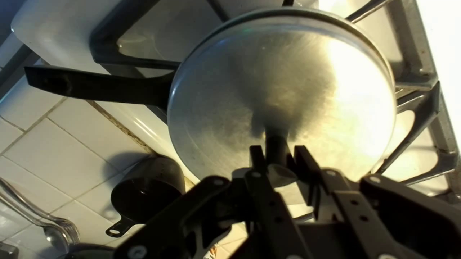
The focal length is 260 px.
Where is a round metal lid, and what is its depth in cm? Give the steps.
Position in the image: (287, 73)
Edges: (170, 92), (393, 95)
Apparent size = sqrt((393 - 170)**2 + (95 - 92)**2) = 223 px
Actual size ~ 13.3 cm
Depth = focal length * actual size / apparent size = 260 * 13.3 / 223 = 15.5 cm
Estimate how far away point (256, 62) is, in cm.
14.6
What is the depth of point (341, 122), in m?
0.166
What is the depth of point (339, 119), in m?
0.164
